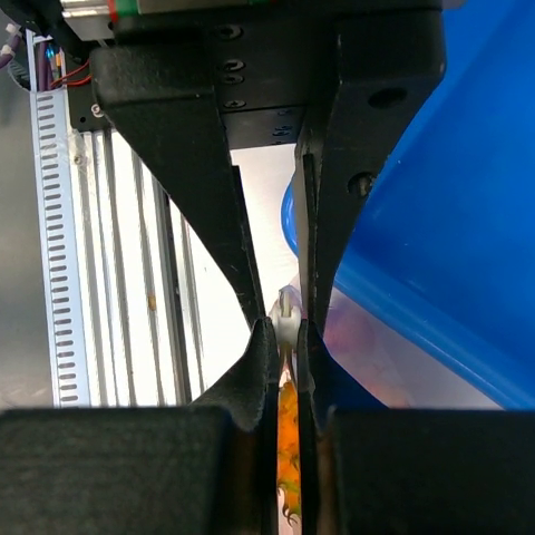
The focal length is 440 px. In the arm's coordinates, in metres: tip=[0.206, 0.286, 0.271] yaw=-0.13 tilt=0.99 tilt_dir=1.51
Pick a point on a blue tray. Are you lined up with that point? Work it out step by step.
Blue tray: at (496, 250)
Going straight down, the gripper lands at: (324, 325)
Gap right in the image ≈ 0.155 m
Gap up in the image ≈ 0.066 m
Image right, in the arm's axes = (cos(yaw), sin(yaw)) = (cos(-0.13), sin(-0.13)) = (0.992, -0.130)
Image up, in the arm's axes = (-sin(yaw), cos(yaw)) = (0.130, 0.992)
Move = gap right · image right + gap up · image up = 0.155 · (0.992, -0.130) + 0.066 · (0.130, 0.992) = (0.162, 0.045) m
Goal = tip + move = (0.206, 0.286) + (0.162, 0.045) = (0.368, 0.331) m
Distance to move = √(0.162² + 0.045²) = 0.168 m
Lined up (within 0.02 m)? 0.168 ≥ 0.02, so no
